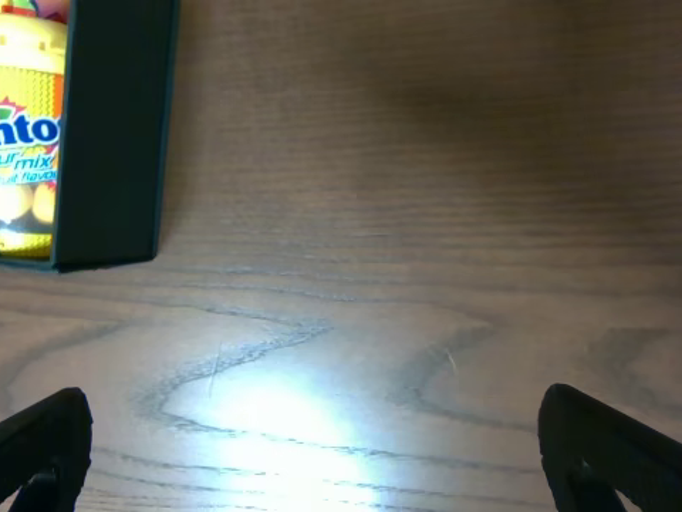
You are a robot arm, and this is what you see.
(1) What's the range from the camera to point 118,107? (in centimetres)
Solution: 19.5 cm
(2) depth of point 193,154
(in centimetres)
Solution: 24.0 cm
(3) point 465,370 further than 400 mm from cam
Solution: no
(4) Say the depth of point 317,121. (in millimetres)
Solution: 236 mm
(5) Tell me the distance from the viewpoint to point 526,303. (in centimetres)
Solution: 23.4 cm
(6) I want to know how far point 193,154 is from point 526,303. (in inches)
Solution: 7.3 in
